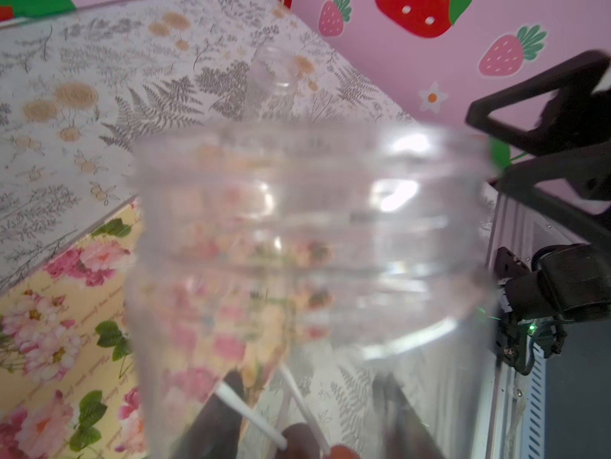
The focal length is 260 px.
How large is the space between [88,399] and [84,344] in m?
0.041

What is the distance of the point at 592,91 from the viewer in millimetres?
157

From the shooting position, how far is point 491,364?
351 millimetres

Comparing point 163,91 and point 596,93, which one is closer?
point 596,93

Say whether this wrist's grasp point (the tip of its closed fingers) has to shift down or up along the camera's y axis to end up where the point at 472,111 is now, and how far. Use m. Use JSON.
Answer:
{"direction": "up", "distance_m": 0.132}

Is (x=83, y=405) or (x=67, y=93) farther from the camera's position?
(x=67, y=93)

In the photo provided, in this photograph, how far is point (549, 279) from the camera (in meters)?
0.341

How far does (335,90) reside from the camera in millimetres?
504

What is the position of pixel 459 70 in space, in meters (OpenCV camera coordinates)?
(0.310, -0.298, 0.519)

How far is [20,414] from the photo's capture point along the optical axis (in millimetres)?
187

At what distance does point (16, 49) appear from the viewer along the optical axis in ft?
1.048

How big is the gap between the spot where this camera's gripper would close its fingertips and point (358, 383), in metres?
0.220

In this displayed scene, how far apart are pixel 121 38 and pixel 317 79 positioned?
31.0cm

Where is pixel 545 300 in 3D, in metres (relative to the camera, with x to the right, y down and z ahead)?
(0.336, 0.092, 0.348)

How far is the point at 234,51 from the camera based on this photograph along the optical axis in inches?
17.69

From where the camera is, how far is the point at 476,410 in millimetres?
315

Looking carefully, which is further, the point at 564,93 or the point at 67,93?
the point at 67,93

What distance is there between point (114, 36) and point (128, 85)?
0.299ft

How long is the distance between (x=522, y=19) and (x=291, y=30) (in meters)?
0.413

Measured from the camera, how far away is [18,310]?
0.214 m

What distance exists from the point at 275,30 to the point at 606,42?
1.819 feet

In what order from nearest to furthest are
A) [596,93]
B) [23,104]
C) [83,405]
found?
[596,93]
[83,405]
[23,104]

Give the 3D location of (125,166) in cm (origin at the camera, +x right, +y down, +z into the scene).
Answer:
(-20.6, -6.8, 30.0)

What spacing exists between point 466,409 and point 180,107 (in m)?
0.532

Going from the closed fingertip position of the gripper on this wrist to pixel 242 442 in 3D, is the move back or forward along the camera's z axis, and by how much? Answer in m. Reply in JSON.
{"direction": "back", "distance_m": 0.020}

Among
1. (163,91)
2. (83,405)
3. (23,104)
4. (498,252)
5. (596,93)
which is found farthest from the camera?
(498,252)

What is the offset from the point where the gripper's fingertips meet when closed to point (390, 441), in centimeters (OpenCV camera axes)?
(1.9, -0.4, -3.1)
